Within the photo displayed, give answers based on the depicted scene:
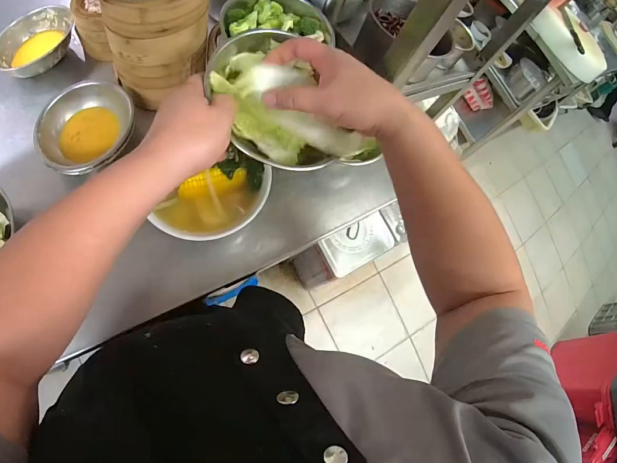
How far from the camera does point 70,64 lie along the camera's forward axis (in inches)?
19.52

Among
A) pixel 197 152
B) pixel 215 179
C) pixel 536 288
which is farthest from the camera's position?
pixel 536 288

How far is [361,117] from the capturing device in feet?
1.003

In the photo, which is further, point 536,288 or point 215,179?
point 536,288

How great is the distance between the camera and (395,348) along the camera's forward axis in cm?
132.1

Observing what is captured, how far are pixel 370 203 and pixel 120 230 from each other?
419 millimetres

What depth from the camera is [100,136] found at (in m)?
0.466

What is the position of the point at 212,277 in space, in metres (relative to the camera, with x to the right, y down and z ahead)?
(-0.134, 0.064, 0.489)

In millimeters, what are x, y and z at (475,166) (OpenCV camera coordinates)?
(875, -332, 1702)

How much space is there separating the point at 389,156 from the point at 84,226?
27.1 cm

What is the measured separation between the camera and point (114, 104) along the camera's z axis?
1.477 feet

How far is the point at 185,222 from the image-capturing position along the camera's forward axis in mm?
416

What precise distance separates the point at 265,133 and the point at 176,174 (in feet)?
0.469

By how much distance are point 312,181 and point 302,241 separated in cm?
9.4

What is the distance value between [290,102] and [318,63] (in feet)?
0.172

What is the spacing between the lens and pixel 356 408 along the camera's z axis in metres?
0.213

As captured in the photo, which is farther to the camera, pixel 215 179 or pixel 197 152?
pixel 215 179

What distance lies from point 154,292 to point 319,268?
2.678ft

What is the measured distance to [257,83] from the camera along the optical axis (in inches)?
12.95

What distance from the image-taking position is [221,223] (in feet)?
1.408

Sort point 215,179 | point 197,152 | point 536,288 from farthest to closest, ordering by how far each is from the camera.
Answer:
point 536,288, point 215,179, point 197,152

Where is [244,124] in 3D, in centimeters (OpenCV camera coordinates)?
(-6.8, -11.8, 38.0)
